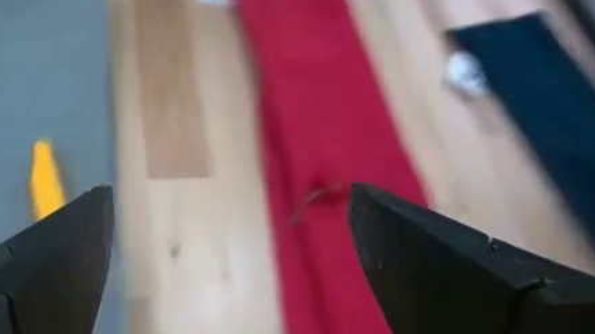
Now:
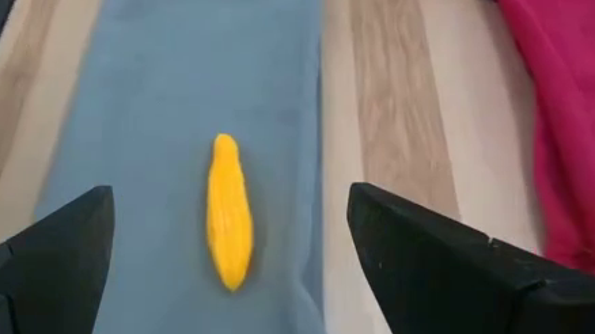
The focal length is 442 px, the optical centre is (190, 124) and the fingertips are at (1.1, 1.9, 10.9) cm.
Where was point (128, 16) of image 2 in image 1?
out of view
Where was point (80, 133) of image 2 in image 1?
out of view
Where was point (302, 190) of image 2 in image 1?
[99, 171]
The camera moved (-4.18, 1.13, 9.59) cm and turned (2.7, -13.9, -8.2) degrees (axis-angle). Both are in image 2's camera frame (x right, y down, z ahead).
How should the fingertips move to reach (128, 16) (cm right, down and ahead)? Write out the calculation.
Match in image 1: out of view, so can't triangulate
Estimated depth ≈ 22.4 cm
Right of the camera = (x − centre x) × depth / focal length = (128 − 190) × 22.4 / 442 = -3.1 cm
Down from the camera = (y − centre y) × depth / focal length = (16 − 124) × 22.4 / 442 = -5.5 cm
From the fingertips = (right, down, depth) − fingertips = (-3.1, -5.5, 22.4) − (1.1, 1.9, 10.9) = (-4.2, -7.4, 11.5) cm
Between the fingers? no
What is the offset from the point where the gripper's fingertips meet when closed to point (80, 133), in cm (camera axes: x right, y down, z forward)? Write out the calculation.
Match in image 1: out of view, so can't triangulate
Estimated depth ≈ 19.5 cm
Right of the camera = (x − centre x) × depth / focal length = (80 − 190) × 19.5 / 442 = -4.9 cm
Down from the camera = (y − centre y) × depth / focal length = (133 − 124) × 19.5 / 442 = 0.4 cm
From the fingertips = (right, down, depth) − fingertips = (-4.9, 0.4, 19.5) − (1.1, 1.9, 10.9) = (-6.0, -1.5, 8.6) cm
Between the fingers? no
